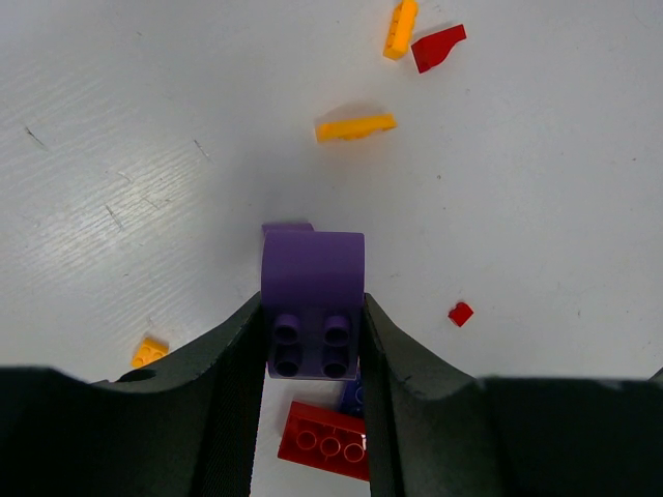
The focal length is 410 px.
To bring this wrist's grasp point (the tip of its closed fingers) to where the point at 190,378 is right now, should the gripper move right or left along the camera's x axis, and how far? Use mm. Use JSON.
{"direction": "left", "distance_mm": 19}

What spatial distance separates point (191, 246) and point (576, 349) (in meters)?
0.33

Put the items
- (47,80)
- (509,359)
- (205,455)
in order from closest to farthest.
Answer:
(205,455) → (47,80) → (509,359)

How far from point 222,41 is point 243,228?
4.37 inches

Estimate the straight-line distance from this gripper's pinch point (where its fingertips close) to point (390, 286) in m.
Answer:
0.15

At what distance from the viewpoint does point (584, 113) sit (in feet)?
1.03

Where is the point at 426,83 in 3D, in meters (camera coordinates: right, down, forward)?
(0.066, -0.114, 0.275)

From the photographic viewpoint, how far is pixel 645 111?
1.082 feet

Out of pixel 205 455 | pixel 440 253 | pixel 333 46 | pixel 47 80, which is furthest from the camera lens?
pixel 440 253

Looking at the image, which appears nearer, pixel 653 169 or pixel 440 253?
pixel 440 253

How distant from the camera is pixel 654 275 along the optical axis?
0.36 metres

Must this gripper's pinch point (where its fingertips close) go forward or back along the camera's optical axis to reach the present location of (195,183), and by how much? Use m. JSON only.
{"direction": "forward", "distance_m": 0.095}

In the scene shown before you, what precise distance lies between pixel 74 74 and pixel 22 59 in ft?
0.08

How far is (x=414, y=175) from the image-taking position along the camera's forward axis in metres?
0.28

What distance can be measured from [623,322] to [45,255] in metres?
0.45

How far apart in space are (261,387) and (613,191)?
0.34m

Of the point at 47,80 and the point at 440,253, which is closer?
the point at 47,80

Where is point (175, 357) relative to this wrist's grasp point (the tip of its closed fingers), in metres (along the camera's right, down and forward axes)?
(-0.027, 0.005, -0.063)

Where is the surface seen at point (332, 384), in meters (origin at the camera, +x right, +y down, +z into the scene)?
(0.001, 0.094, 0.286)

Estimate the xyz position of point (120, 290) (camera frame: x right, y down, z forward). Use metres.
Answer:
(-0.125, 0.023, 0.241)

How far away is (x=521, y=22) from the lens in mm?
288

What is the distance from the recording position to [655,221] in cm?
35.0

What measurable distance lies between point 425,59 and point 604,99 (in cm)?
16.5

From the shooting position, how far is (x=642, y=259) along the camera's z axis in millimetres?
352

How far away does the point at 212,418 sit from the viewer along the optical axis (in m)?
0.07

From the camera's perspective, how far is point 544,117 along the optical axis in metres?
0.30

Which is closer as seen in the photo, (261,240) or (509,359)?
(261,240)
